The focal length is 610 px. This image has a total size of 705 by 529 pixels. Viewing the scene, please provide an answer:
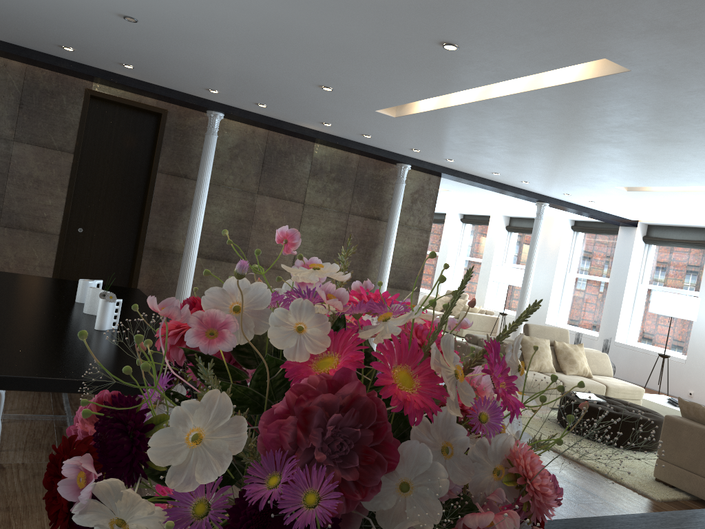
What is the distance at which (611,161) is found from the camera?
22.8 feet

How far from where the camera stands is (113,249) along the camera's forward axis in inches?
312

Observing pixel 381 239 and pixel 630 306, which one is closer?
pixel 381 239

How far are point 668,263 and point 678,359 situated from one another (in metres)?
1.88

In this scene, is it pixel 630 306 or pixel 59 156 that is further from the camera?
pixel 630 306

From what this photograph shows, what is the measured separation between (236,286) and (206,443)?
21cm

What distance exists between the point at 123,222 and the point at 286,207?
2202 mm

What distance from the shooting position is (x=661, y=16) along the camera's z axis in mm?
3265

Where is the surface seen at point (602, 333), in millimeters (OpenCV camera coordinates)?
(4899, 1345, 11984)

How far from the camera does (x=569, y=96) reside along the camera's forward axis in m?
4.88

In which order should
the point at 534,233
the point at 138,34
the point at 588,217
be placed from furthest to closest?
the point at 588,217 > the point at 534,233 > the point at 138,34

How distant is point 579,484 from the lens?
475 cm

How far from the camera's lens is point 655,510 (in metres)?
4.48

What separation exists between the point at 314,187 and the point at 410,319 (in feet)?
27.6

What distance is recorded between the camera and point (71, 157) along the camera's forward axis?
7.37 metres

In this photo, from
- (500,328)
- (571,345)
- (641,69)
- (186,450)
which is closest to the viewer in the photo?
(186,450)

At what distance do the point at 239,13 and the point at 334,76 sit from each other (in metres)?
1.33

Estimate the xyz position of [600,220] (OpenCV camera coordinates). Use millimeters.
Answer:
(4747, -839, 11711)

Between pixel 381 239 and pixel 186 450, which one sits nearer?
pixel 186 450

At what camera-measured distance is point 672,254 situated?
1135cm

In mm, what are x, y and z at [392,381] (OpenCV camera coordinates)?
(31, 91, 473)

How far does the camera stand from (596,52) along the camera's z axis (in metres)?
3.90

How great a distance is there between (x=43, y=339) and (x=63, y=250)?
4985mm
